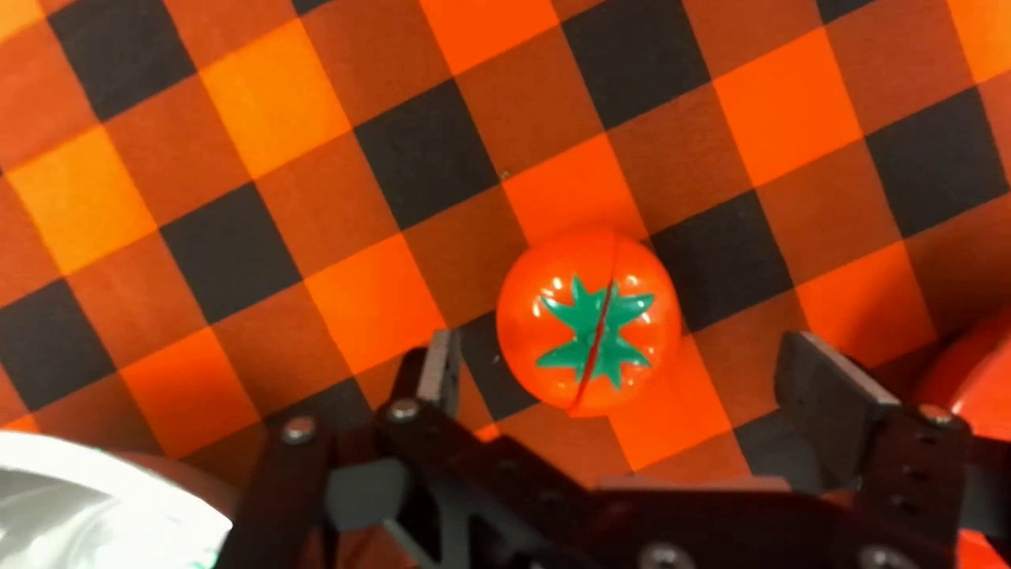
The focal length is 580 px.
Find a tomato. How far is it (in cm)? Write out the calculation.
Location: (588, 321)
Edges: (501, 352), (674, 294)
Apparent size = √((674 − 501)² + (352 − 294)²) = 182 px
Physical size ≈ 6.0 cm
Depth = focal length × physical size ÷ apparent size = 580 × 6.0 ÷ 182 = 19.1 cm
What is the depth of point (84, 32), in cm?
21.0
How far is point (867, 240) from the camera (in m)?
0.221
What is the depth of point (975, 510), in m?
0.114
